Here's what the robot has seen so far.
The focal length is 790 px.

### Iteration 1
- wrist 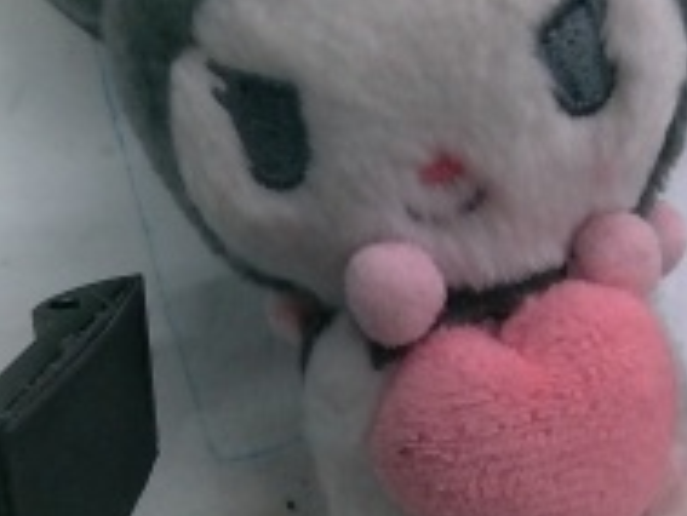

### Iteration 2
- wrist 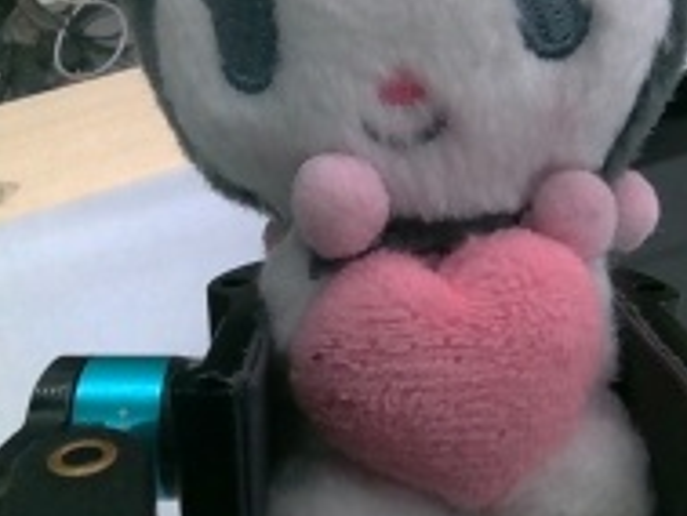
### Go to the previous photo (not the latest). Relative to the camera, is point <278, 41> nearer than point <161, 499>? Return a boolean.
true

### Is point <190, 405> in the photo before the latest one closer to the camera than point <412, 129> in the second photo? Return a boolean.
false

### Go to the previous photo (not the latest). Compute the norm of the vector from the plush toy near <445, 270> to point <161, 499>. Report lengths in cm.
~7.3 cm

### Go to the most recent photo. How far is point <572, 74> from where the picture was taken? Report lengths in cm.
~6.4 cm

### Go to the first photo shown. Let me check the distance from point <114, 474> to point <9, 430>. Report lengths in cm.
~2.4 cm

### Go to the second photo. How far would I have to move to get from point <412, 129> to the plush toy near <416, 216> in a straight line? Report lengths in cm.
~0.8 cm

